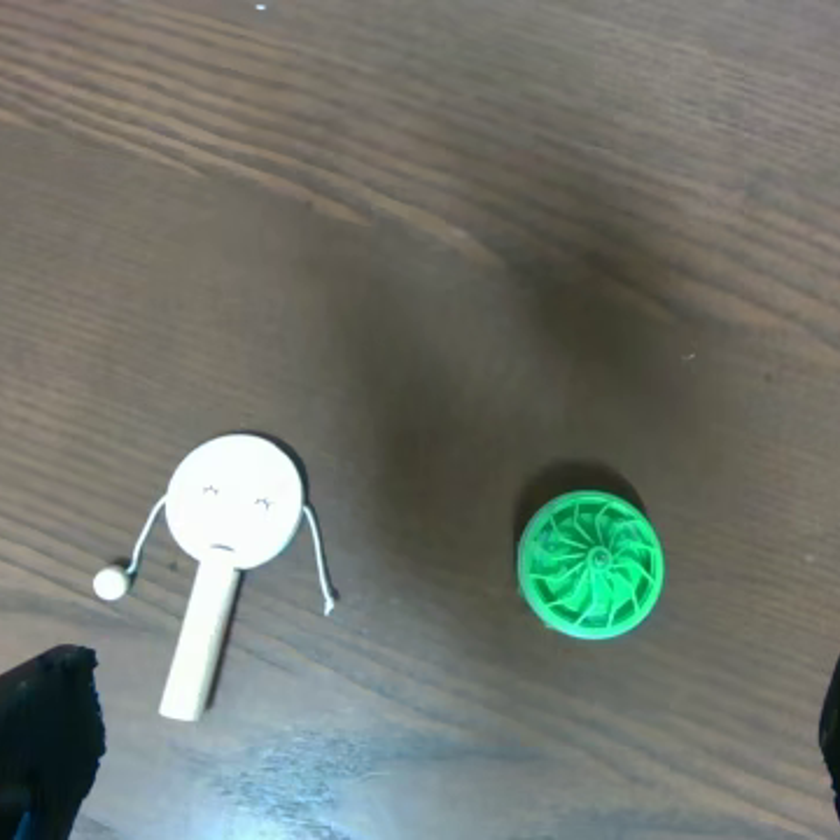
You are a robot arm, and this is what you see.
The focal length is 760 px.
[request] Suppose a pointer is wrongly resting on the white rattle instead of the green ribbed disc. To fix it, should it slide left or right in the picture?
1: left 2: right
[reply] 2
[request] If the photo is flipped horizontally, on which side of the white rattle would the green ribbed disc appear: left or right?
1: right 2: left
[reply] 2
